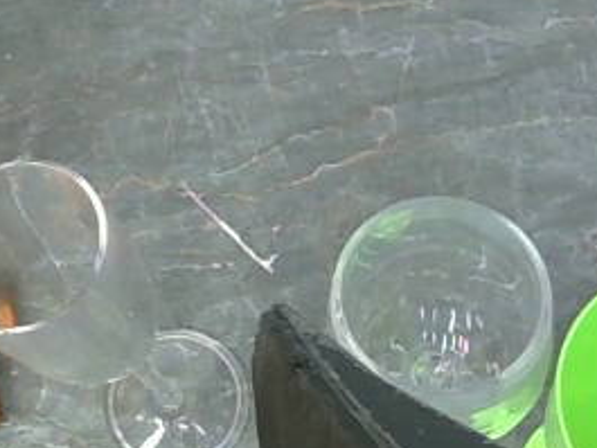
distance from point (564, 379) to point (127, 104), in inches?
around 12.2in
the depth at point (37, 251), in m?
around 0.302m
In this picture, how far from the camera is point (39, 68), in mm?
around 542mm
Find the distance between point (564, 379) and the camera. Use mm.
around 286mm
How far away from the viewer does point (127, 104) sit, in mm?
around 527mm
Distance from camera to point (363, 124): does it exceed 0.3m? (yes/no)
yes
